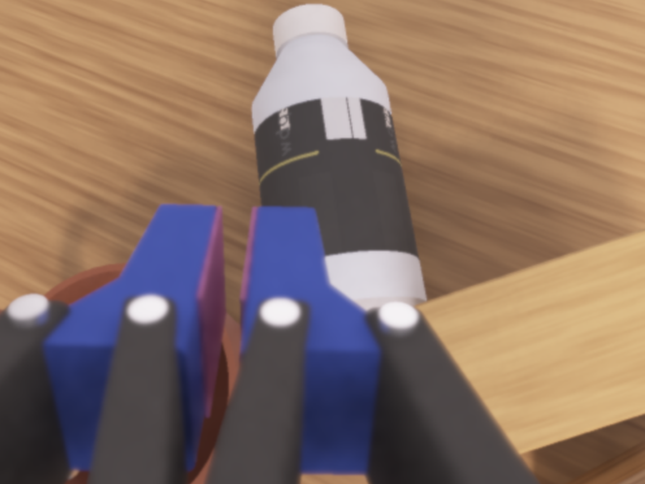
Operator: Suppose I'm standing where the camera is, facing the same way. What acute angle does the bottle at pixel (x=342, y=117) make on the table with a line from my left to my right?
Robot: 83 degrees
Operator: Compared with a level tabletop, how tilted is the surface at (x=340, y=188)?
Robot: 10 degrees
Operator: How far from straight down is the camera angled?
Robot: 17 degrees
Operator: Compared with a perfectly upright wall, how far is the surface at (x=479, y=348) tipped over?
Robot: 90 degrees
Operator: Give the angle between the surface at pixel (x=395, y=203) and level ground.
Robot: 56 degrees
